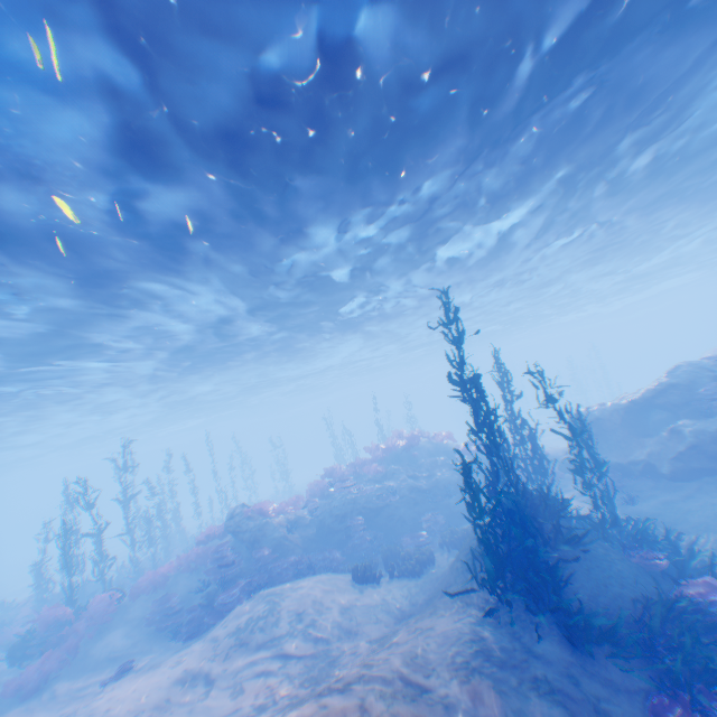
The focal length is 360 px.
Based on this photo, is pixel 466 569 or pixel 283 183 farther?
pixel 283 183

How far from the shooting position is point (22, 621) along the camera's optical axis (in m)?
18.6

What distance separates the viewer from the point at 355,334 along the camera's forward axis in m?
28.7

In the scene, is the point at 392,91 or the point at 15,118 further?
the point at 392,91

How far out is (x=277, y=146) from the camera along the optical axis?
28.0 ft

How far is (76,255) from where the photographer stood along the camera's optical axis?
34.5 feet

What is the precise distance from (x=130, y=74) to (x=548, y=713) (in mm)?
11947

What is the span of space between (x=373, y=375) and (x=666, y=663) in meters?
54.1

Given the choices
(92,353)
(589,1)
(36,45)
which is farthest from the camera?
(92,353)

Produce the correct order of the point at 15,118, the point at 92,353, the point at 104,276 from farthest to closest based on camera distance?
1. the point at 92,353
2. the point at 104,276
3. the point at 15,118

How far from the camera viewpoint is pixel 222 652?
9609 millimetres

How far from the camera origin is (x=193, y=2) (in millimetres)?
5488

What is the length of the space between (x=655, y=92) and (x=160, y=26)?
41.6 feet

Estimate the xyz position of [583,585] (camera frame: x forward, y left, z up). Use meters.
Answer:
(7.57, -4.75, -4.79)

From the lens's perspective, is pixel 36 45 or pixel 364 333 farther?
pixel 364 333

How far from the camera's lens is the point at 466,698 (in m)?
5.05

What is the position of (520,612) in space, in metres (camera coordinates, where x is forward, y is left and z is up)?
(7.01, -3.17, -4.96)

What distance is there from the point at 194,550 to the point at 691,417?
22.0 meters

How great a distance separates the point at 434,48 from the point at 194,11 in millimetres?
4468

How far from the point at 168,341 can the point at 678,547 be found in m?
22.4

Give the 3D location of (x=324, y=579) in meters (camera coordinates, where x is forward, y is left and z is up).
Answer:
(12.15, 1.16, -7.50)

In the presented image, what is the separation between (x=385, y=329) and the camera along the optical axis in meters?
30.0

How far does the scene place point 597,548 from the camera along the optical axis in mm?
8805
